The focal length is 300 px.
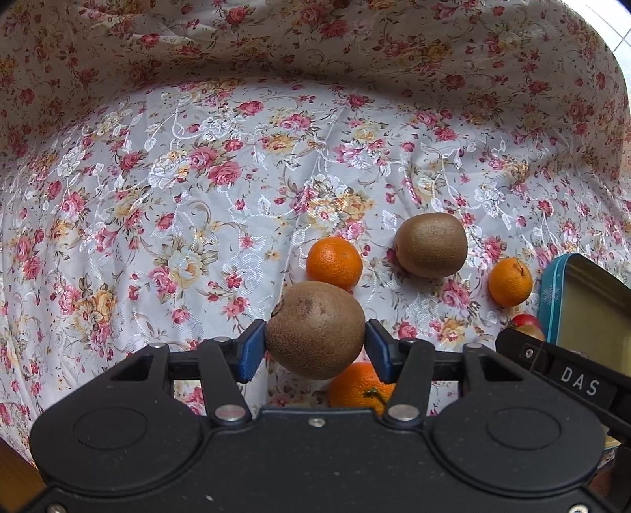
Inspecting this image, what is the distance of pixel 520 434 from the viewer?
4.4 centimetres

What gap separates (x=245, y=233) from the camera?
0.23 m

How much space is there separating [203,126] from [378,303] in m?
0.24

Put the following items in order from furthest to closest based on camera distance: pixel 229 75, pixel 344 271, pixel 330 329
pixel 229 75, pixel 344 271, pixel 330 329

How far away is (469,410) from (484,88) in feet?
1.20

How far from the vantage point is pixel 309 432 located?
0.179ft

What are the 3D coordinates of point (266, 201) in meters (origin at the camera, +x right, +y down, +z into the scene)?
(-0.043, -0.046, 0.238)

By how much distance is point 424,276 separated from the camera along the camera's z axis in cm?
21.4

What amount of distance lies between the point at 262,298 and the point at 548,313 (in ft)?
0.84

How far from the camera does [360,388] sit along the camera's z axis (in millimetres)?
169

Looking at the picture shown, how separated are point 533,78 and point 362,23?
0.22 meters

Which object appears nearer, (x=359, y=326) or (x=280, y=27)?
(x=359, y=326)

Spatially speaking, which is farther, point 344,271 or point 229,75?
point 229,75

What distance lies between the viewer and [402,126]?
285 mm

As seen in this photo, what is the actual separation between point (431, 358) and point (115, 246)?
0.812ft

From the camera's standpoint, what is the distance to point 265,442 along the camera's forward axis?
0.05 metres

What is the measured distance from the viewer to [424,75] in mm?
282

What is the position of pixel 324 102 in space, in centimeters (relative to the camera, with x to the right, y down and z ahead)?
(0.6, -16.6, 28.5)

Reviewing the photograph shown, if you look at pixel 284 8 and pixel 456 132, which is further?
pixel 456 132

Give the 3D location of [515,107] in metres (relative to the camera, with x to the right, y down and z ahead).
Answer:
(0.253, -0.192, 0.279)

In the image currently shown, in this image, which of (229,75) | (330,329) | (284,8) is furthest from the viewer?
(229,75)

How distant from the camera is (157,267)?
0.21 meters

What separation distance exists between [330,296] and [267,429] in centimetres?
8.0
